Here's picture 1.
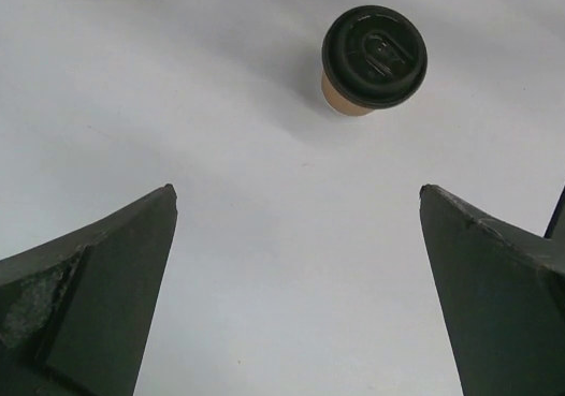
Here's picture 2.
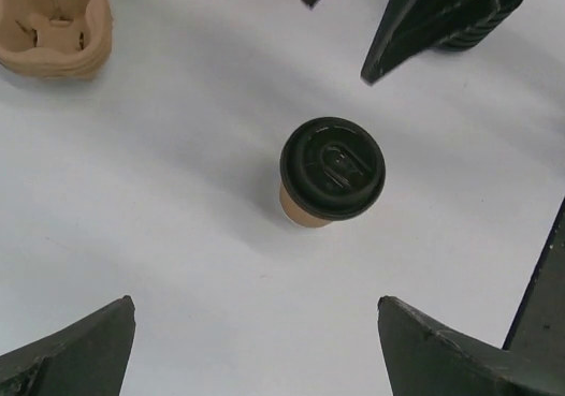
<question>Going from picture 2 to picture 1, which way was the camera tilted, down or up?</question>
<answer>down</answer>
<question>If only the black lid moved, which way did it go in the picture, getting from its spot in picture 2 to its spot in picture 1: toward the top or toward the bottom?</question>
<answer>toward the top</answer>
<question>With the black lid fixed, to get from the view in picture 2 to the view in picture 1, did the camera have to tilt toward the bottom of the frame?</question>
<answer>yes</answer>
